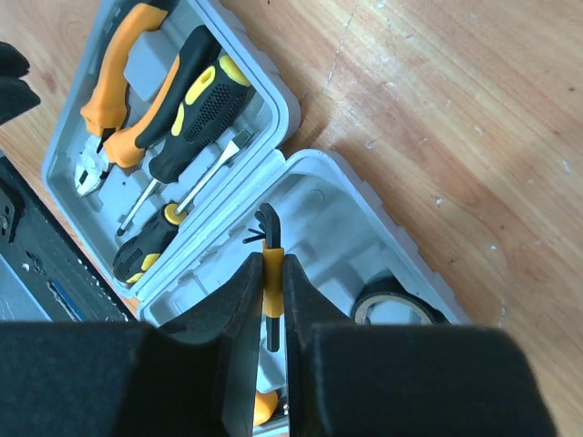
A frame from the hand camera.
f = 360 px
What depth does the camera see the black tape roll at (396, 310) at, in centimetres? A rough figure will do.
Roughly 17 centimetres from the viewpoint.
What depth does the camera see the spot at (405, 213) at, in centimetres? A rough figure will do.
Roughly 16 centimetres from the viewpoint.
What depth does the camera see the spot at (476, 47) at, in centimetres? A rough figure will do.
Roughly 13 centimetres from the viewpoint.
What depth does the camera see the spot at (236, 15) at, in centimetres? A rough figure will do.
Roughly 17 centimetres from the viewpoint.
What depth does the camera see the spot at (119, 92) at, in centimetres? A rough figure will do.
Roughly 21 centimetres from the viewpoint.
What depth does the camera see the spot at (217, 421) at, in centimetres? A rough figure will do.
Roughly 6 centimetres from the viewpoint.
